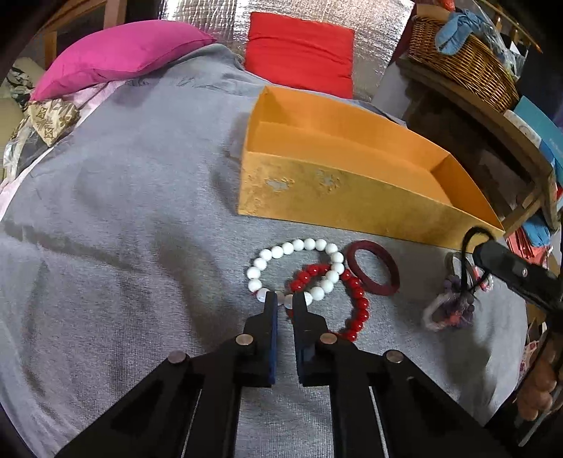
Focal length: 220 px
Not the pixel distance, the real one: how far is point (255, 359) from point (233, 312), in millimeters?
It comes to 68 millimeters.

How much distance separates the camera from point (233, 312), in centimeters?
Its depth is about 13 centimeters.

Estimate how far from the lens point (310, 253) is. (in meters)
0.17 meters, roughly.

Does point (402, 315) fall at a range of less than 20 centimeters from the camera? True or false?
True

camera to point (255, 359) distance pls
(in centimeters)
7 centimeters from the camera.

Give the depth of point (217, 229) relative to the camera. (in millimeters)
Estimated at 169 millimeters.

